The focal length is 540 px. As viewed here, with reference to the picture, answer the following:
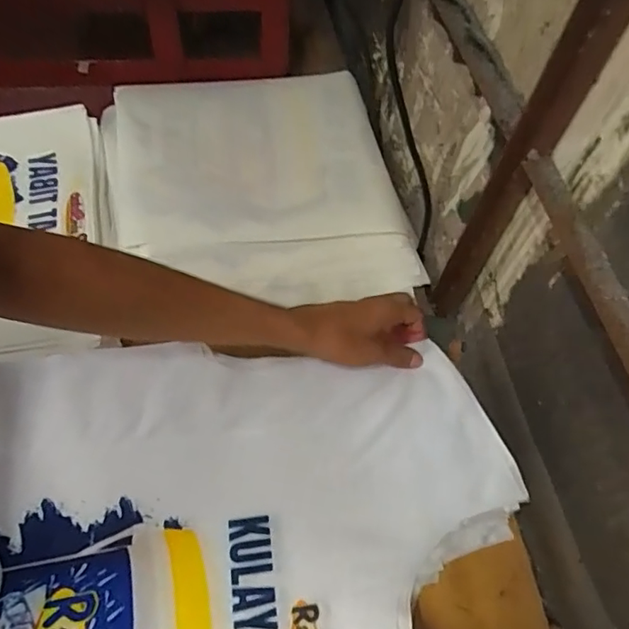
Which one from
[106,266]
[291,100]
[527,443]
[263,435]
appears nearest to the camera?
[106,266]

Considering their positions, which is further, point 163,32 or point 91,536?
point 163,32

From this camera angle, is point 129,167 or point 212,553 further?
point 129,167

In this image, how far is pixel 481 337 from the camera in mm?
605

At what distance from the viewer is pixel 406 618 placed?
41.0cm

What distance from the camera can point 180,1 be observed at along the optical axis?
0.74m

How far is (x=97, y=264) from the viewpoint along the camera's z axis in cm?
42.0

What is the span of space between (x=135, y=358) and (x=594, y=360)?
1.296 feet

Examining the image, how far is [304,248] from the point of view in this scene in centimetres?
66.0

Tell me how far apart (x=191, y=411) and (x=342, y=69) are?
64.1cm

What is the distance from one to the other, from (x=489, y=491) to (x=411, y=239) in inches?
12.92

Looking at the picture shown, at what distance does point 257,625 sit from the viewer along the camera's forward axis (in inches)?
16.43

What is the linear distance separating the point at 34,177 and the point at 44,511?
1.473ft

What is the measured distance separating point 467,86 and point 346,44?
1.570 feet

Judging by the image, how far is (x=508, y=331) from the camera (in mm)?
521

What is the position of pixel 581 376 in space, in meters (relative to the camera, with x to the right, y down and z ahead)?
(0.212, 0.049, 0.426)

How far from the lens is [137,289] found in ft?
1.41

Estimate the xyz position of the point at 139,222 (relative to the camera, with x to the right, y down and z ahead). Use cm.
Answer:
(-21.2, -11.2, 65.1)

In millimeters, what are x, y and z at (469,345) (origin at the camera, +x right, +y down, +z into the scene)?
(181, 36, 622)

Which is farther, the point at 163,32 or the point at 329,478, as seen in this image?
the point at 163,32

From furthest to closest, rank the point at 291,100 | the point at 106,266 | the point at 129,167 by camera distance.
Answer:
the point at 291,100 > the point at 129,167 > the point at 106,266

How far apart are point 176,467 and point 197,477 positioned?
0.069 ft

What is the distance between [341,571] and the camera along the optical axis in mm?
429
